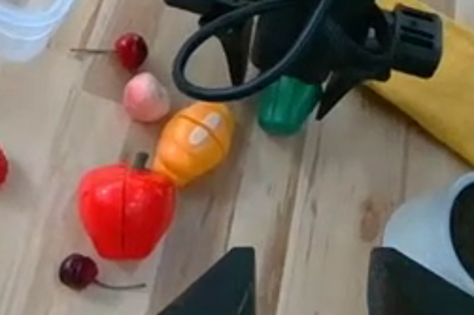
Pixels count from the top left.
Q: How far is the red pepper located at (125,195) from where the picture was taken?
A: 0.358 m.
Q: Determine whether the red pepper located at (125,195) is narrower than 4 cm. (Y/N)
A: N.
